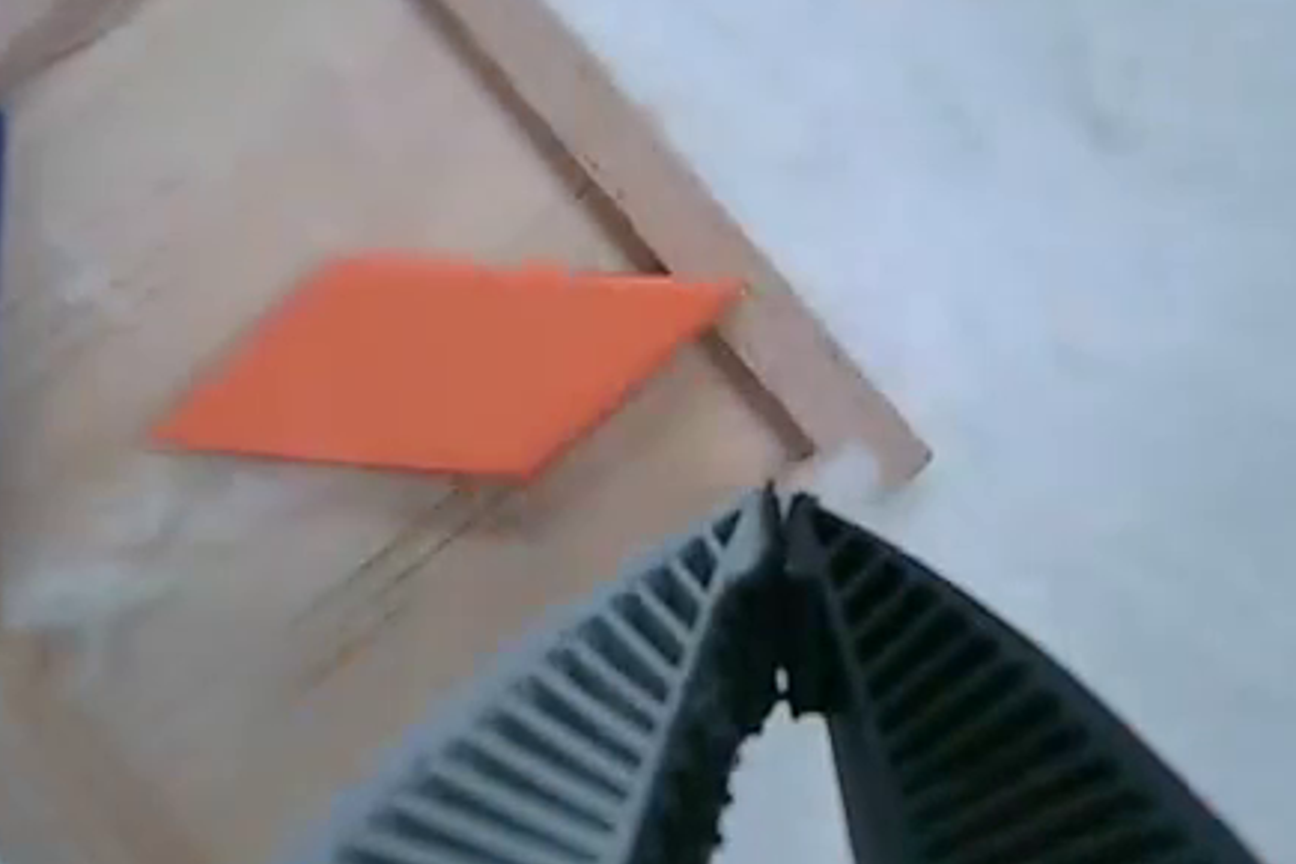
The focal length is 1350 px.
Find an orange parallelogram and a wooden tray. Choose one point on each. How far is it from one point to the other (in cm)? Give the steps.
Orange parallelogram: at (400, 361), depth ≈ 16.2 cm
Wooden tray: at (263, 58), depth ≈ 16.0 cm
Gap in the image plane ≈ 3.9 cm
Depth gap = 16.2 - 16.0 = 0.2 cm
Straight-line distance = √(gap in the image plane² + depth gap²) = √(3.9² + 0.2²) = 3.9 cm
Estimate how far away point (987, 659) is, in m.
0.106
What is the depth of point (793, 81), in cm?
16.2
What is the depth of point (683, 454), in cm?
16.3
